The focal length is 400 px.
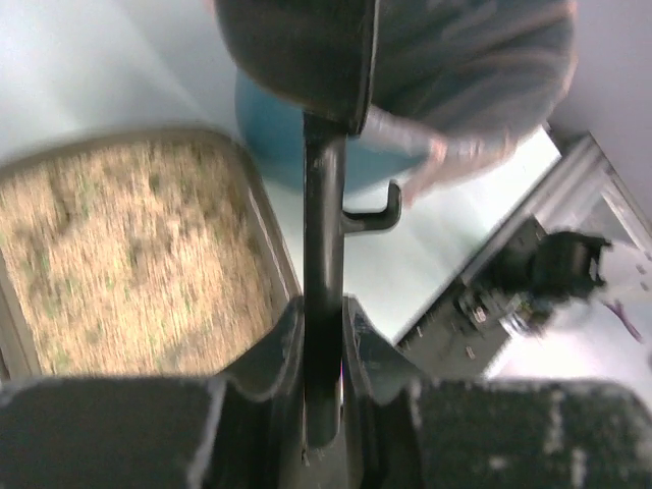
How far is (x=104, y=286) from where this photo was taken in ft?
1.294

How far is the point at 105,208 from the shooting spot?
39.1cm

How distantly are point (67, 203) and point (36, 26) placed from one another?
20.7 cm

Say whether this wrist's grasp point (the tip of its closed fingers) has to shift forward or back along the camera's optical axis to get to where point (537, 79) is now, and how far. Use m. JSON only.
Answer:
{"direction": "forward", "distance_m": 0.138}

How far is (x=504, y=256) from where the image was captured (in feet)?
1.864

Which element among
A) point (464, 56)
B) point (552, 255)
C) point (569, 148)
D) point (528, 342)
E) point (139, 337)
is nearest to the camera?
point (464, 56)

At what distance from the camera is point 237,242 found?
441 millimetres

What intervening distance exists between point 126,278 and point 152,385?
1.366 ft

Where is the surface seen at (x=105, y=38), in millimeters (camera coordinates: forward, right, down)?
(442, -252, -235)

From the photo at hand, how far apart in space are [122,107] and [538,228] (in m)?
0.588

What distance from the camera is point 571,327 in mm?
610

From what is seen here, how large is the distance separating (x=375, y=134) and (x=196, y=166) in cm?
25.2

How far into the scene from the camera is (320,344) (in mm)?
122

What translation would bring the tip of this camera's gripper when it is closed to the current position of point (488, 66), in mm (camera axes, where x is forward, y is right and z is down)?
(186, 137, -172)

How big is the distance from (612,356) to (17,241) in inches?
31.97

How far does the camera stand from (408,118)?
0.428 metres

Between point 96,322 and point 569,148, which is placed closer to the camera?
point 96,322

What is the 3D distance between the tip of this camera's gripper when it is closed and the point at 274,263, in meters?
0.272

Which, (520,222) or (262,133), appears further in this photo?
(520,222)

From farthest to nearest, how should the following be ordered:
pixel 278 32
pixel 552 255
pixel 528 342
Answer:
pixel 528 342, pixel 552 255, pixel 278 32

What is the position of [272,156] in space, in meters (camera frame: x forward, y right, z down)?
(0.410, -0.059, -0.094)

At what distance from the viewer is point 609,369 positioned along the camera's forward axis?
2.060 ft

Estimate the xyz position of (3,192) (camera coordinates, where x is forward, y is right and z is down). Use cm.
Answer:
(35.5, -29.4, -5.0)

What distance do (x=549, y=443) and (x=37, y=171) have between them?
1.456ft

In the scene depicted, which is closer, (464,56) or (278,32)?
(278,32)

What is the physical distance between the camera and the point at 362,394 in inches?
2.64

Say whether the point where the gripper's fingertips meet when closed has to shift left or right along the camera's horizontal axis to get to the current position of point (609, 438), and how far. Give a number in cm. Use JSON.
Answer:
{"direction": "right", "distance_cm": 2.4}
